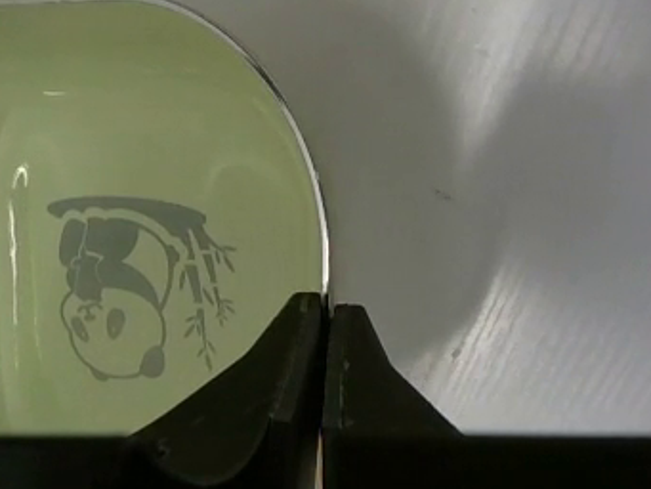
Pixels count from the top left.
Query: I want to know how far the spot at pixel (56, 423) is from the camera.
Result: ~8.4 inches
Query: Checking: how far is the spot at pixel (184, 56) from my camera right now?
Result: ~6.8 inches
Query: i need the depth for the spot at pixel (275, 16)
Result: ~7.9 inches
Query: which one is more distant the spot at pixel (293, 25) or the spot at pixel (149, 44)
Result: The spot at pixel (293, 25)
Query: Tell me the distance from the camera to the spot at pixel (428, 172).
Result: ~7.7 inches
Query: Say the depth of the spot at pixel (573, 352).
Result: ~7.6 inches
